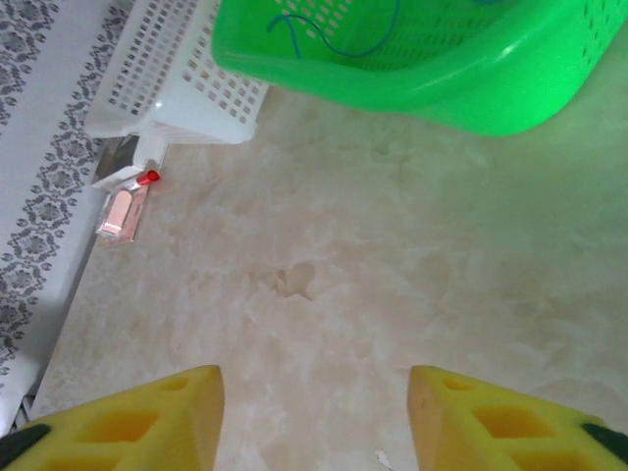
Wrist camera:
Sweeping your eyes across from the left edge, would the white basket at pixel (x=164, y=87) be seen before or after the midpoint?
Before.
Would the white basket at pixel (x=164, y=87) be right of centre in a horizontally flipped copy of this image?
Yes.
